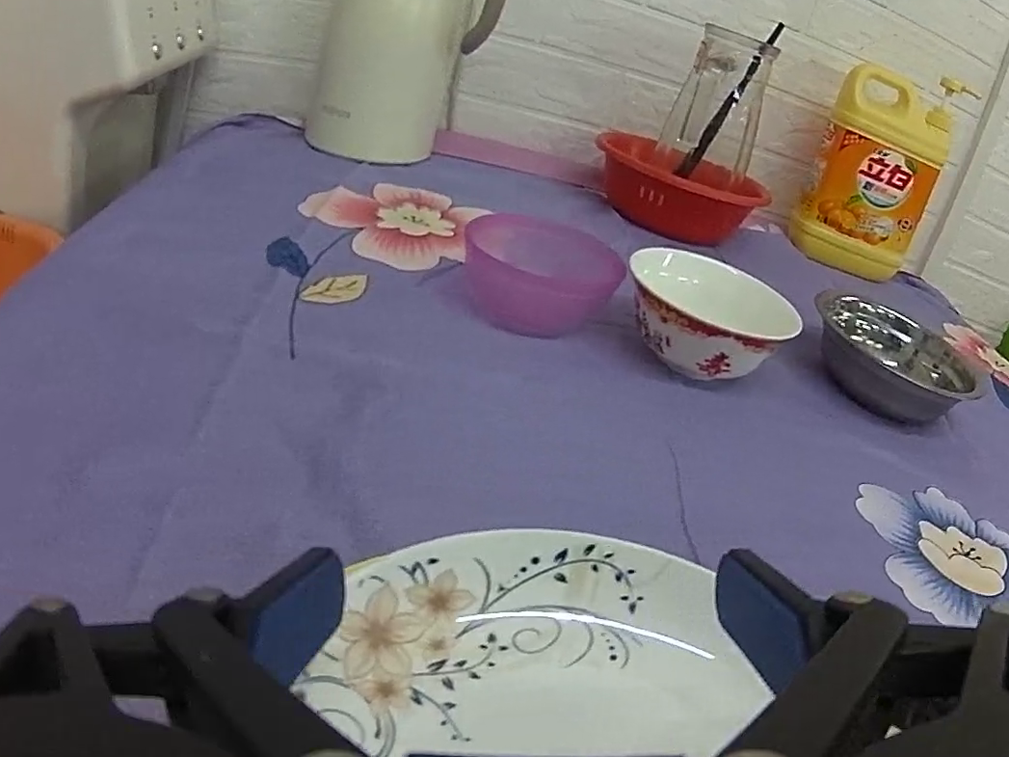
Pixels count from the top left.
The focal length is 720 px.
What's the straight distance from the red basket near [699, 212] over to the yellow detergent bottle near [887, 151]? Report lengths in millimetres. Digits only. 256
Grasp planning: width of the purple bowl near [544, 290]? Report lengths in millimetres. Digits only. 87
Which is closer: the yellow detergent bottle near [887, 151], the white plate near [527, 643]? white plate
